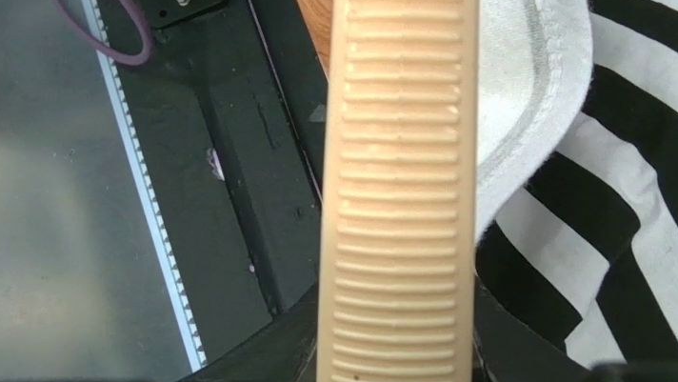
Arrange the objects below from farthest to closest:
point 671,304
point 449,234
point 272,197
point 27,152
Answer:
point 27,152 → point 272,197 → point 671,304 → point 449,234

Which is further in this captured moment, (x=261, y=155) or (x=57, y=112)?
(x=57, y=112)

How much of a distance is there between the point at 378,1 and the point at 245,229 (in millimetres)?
404

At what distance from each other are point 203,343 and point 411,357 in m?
0.408

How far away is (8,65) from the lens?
536 mm

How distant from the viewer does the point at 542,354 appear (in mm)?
82

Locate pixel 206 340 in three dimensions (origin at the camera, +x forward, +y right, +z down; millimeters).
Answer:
(457, -95, 109)

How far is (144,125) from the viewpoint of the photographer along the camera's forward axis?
0.497m

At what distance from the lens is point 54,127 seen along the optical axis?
517 millimetres

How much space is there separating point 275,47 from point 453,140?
1.471 ft

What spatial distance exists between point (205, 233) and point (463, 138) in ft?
1.361

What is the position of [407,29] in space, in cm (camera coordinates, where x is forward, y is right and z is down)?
(7.5, 0.9, -2.0)

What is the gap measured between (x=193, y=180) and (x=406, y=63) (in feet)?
1.385

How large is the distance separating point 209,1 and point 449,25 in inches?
18.15

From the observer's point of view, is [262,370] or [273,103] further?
[273,103]

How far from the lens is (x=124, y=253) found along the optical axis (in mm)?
484

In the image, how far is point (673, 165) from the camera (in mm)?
199

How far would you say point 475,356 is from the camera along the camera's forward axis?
0.271ft

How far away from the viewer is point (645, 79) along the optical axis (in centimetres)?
20.6

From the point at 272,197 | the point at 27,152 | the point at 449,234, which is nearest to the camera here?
the point at 449,234

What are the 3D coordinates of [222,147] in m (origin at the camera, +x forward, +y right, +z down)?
(0.485, -0.088, -0.034)

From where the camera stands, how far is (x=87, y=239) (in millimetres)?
493

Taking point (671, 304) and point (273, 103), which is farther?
point (273, 103)
